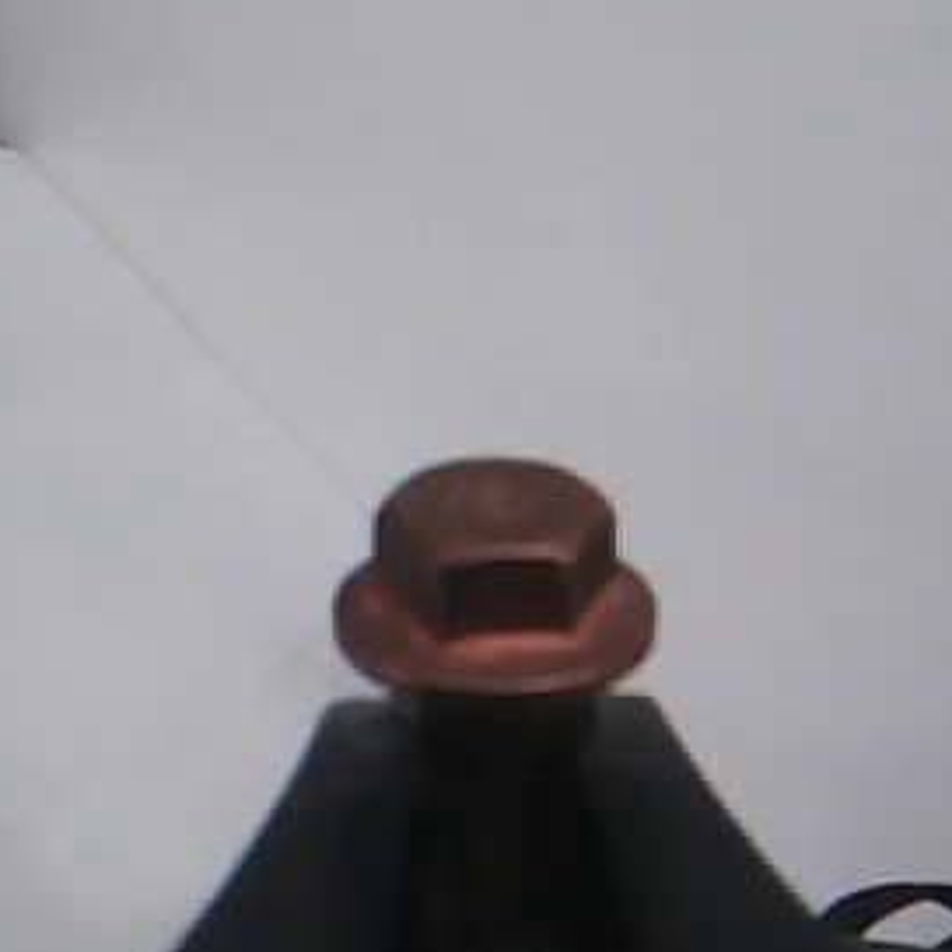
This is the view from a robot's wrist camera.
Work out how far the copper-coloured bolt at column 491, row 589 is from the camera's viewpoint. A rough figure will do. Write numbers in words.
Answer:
Four inches
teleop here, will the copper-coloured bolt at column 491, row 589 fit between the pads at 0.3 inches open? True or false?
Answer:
False
